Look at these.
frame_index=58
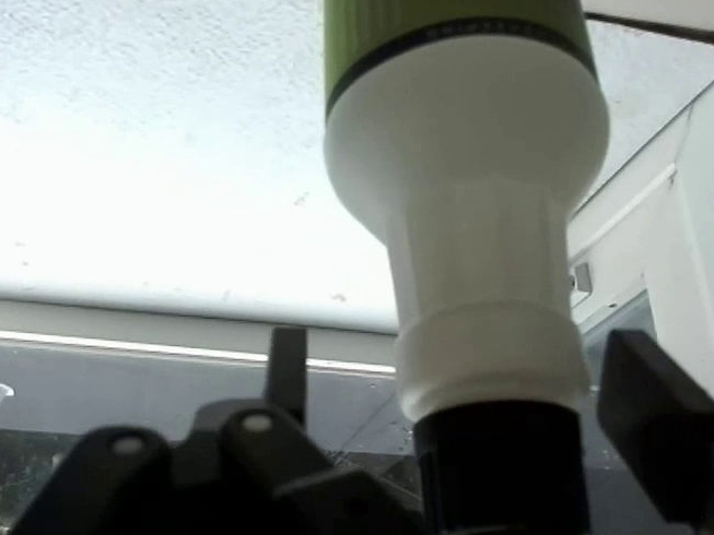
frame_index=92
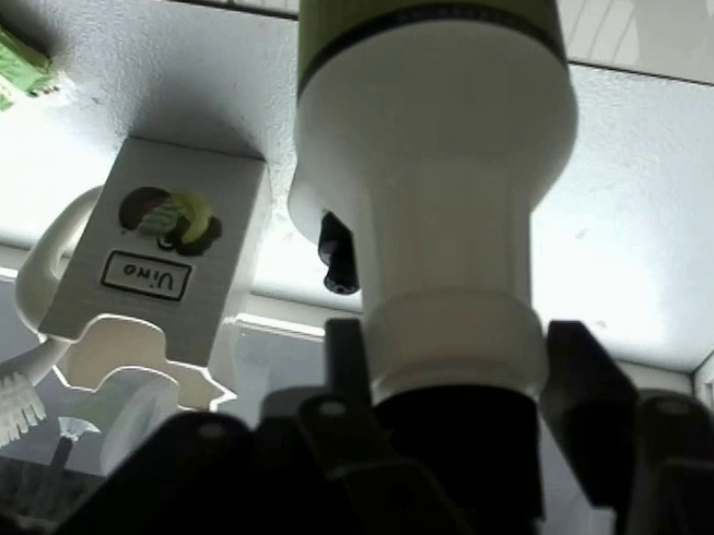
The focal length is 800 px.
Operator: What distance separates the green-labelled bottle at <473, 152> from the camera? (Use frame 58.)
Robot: ~17.4 cm
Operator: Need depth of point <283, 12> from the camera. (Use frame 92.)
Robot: ~48.7 cm
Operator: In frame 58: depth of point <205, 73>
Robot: ~33.9 cm
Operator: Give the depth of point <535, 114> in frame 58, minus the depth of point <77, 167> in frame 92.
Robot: -46.0 cm
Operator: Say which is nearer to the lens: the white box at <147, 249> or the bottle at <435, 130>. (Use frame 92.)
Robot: the bottle
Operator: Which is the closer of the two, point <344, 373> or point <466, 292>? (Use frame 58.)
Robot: point <466, 292>
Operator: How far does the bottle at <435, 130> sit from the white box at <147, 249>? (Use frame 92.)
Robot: ~40.3 cm
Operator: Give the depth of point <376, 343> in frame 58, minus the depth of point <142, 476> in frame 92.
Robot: 49.5 cm
